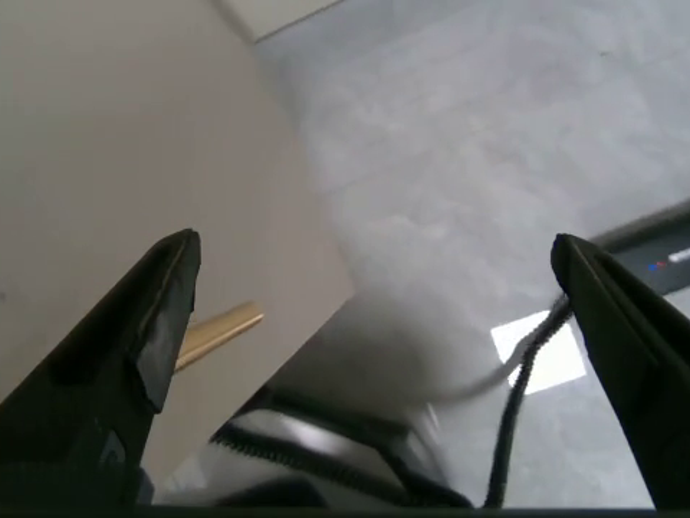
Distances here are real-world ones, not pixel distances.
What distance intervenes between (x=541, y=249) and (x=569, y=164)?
136mm

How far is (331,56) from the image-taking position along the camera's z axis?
0.757 metres

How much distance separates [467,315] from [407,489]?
0.938ft

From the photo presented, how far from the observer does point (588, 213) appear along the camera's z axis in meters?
0.702

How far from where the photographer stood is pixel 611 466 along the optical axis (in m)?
0.725

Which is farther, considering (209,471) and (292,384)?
(292,384)

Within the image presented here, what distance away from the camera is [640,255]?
0.674 metres

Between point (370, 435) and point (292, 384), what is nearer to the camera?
point (370, 435)

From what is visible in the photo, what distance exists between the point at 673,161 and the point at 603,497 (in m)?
0.520

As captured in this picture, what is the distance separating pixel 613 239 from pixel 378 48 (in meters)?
0.465

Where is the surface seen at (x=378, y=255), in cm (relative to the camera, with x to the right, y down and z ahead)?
(5.4, -0.6, 75.1)

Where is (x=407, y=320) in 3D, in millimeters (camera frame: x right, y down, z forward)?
(99, 96, 749)

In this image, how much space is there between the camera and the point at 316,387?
0.781 metres

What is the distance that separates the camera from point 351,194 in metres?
0.754

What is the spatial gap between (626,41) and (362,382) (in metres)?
0.663

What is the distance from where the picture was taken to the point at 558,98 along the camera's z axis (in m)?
0.723

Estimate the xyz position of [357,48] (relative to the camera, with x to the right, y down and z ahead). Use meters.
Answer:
(0.020, -0.339, 0.754)

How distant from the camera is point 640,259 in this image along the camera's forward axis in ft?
2.214

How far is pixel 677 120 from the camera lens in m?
0.680

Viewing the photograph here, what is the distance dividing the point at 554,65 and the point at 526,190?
0.661ft
